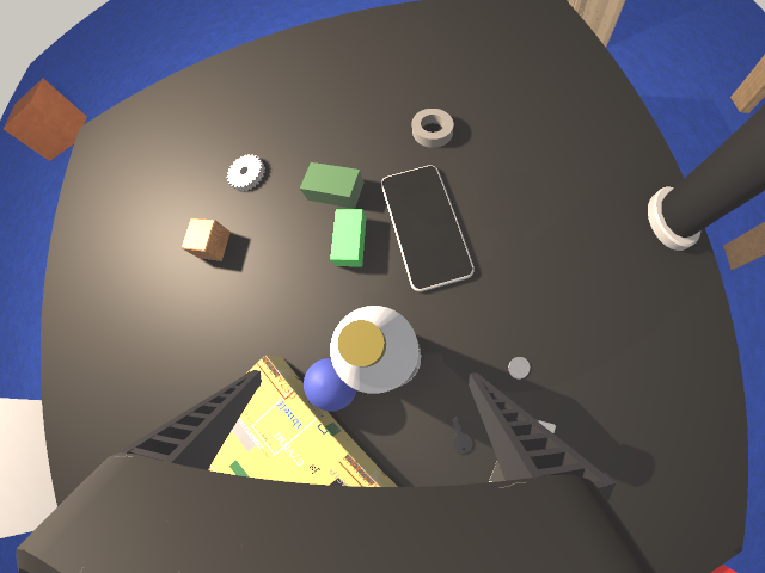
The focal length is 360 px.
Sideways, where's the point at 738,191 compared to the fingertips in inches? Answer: 14.5 inches to the right
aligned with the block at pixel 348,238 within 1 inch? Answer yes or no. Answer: No
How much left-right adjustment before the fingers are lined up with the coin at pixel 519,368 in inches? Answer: 6.1 inches to the right
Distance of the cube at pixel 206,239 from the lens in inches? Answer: Around 16.3 inches
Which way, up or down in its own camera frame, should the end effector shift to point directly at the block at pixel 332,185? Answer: Up
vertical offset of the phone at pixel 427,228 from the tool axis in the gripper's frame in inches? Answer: 2.1 inches up
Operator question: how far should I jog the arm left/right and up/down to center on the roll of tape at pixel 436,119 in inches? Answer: 3.0 inches to the right, 8.1 inches up
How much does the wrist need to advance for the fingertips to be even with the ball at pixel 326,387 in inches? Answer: Around 7.1 inches
